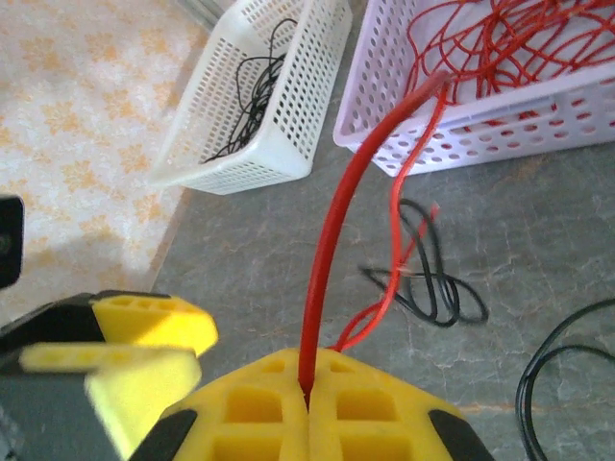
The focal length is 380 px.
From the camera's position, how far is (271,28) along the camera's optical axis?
2.026 feet

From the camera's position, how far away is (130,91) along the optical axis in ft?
2.19

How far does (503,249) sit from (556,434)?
11.8 centimetres

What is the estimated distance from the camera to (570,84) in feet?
0.65

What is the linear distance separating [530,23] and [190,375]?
1.251 feet

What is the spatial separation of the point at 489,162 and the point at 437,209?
0.06 m

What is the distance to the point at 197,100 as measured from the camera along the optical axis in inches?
23.18

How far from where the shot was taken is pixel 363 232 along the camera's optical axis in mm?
364

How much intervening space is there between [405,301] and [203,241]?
0.36m

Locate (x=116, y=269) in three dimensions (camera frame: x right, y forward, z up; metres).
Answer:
(-0.347, 0.666, -0.075)

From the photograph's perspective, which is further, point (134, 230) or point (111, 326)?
point (134, 230)

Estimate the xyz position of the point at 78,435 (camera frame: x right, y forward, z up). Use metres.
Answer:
(-0.080, 0.128, -0.071)

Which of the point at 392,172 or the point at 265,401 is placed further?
the point at 392,172

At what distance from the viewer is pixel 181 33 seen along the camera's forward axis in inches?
28.50

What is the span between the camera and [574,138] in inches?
9.95

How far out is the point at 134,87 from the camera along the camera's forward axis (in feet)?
2.20

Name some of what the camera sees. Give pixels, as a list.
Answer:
- red cable (321, 294)
- black cable (443, 322)

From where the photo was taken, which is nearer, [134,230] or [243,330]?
[243,330]
